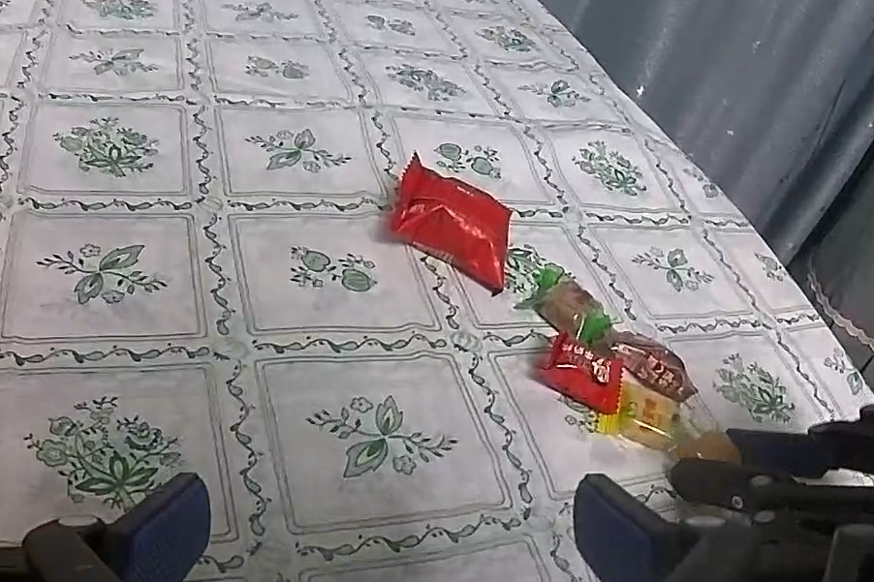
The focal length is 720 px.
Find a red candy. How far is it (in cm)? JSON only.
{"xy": [457, 223], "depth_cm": 33.3}
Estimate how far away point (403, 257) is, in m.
0.344
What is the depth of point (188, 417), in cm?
25.1
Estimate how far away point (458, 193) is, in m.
0.340
